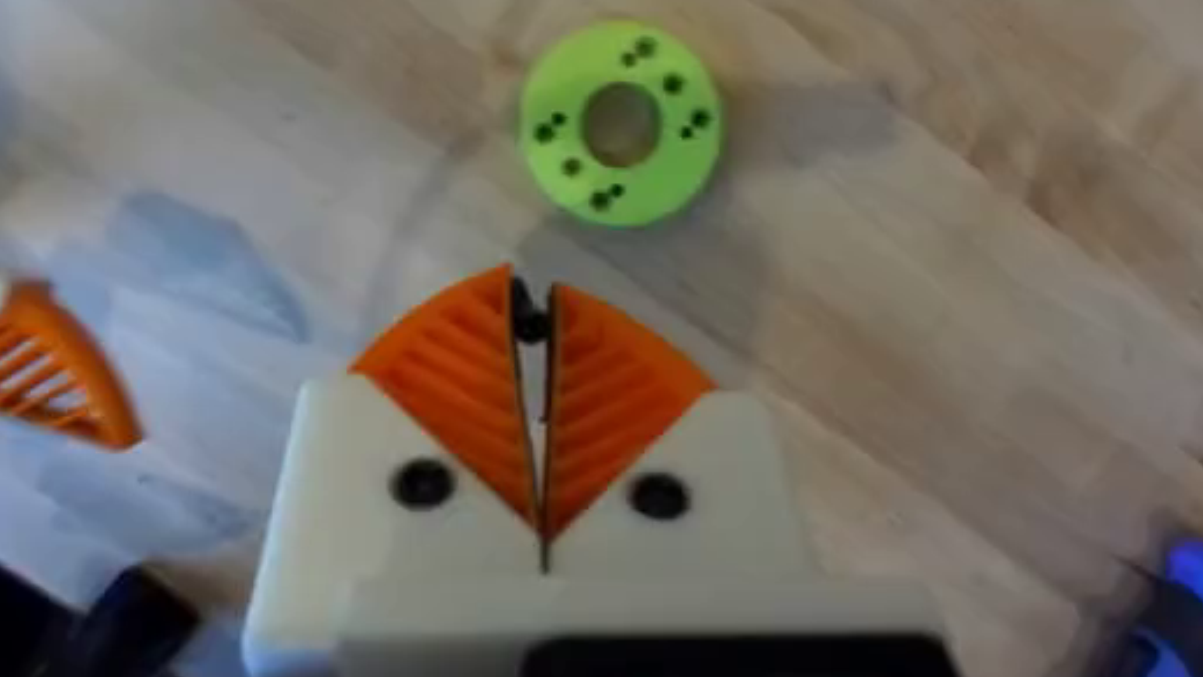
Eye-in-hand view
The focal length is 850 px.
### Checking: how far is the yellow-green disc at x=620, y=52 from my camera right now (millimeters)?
About 370 mm.

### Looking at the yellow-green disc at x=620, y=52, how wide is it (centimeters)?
About 8.7 cm.

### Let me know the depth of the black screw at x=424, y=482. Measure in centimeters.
About 14.0 cm.

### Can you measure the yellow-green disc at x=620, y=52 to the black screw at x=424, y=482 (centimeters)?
About 27.0 cm.

